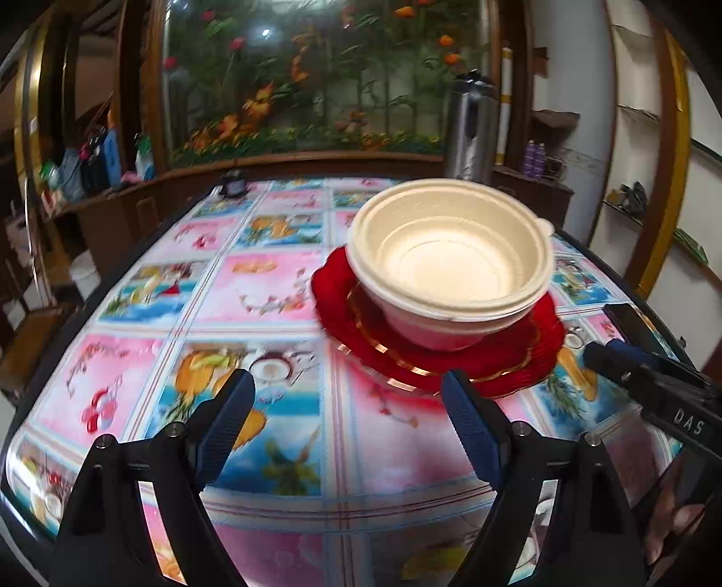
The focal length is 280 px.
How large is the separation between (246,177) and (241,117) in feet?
2.801

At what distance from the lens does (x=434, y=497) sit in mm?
120

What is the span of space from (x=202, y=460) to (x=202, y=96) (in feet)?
5.222

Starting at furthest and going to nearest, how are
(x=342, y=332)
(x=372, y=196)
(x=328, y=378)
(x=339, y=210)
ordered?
1. (x=372, y=196)
2. (x=339, y=210)
3. (x=328, y=378)
4. (x=342, y=332)

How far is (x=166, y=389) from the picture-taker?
175mm

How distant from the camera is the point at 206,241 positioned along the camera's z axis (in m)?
0.383

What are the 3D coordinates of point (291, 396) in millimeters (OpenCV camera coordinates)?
(-39, 69, 181)

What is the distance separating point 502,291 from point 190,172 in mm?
1466

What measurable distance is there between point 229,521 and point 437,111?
5.490ft

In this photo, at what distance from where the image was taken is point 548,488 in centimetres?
10.8

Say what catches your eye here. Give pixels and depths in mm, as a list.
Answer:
- small dark jar (233, 185): 550 mm

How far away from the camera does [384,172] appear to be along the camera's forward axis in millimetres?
1297

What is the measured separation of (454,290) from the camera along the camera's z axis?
20.0 centimetres

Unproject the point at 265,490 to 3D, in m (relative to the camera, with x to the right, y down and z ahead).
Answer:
(-0.046, 0.108, 0.123)

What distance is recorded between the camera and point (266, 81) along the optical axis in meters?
1.017

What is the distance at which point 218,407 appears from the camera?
8.0cm

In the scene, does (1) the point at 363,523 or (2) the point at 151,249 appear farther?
(2) the point at 151,249

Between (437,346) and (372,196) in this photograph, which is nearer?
(437,346)
